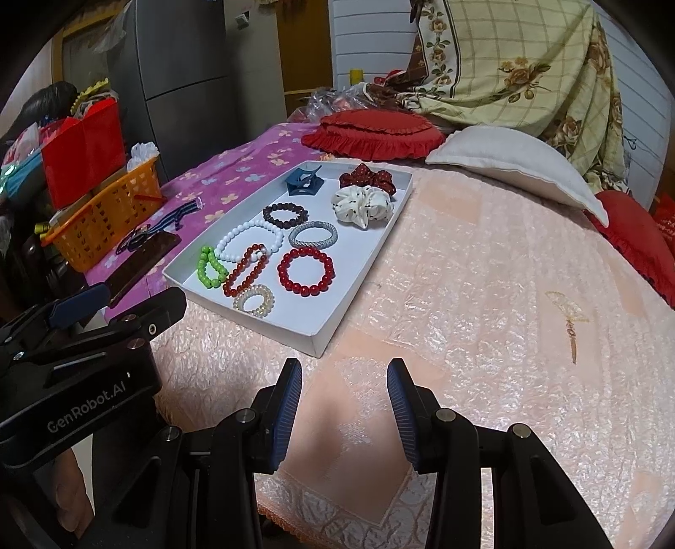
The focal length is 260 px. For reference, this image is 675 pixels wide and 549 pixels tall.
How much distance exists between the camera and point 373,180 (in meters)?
0.37

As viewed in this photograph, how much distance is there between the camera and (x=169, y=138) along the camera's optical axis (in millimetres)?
867

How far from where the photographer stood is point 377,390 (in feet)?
0.62

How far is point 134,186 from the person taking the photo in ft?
1.21

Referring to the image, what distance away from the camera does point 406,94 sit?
762mm

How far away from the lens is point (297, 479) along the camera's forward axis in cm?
14.7

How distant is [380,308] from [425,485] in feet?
0.53

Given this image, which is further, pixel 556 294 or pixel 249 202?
pixel 249 202

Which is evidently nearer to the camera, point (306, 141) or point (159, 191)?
point (159, 191)

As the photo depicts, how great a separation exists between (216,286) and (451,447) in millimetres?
273

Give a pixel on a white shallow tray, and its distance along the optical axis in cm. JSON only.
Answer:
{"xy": [363, 275], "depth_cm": 25.3}

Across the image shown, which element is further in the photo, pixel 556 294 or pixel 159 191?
pixel 159 191

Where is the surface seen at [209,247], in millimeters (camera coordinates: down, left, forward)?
(-69, 167, 303)

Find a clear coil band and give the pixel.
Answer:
[253,300]

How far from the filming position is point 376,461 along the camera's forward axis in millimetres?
154

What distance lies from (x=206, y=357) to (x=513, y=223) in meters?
0.46

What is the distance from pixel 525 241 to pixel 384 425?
33.5cm

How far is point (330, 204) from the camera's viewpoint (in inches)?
14.64

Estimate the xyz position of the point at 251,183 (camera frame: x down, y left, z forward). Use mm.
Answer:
(-240, 181, 476)
